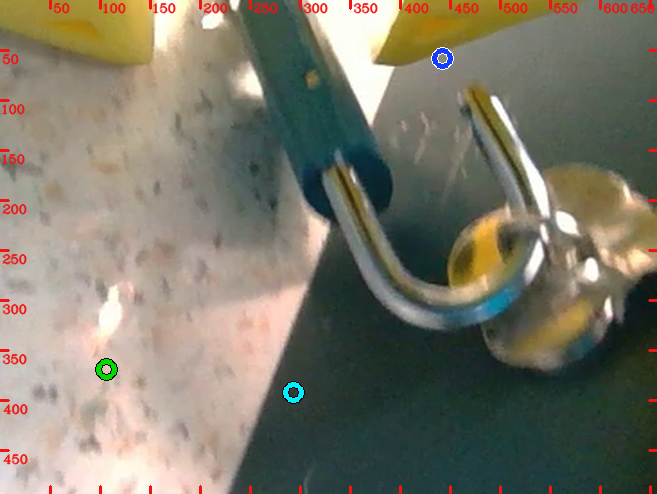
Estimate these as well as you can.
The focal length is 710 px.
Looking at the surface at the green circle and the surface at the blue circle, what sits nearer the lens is the surface at the green circle.
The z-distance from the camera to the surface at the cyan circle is 3.8 in.
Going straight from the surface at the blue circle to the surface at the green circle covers 2.8 in.
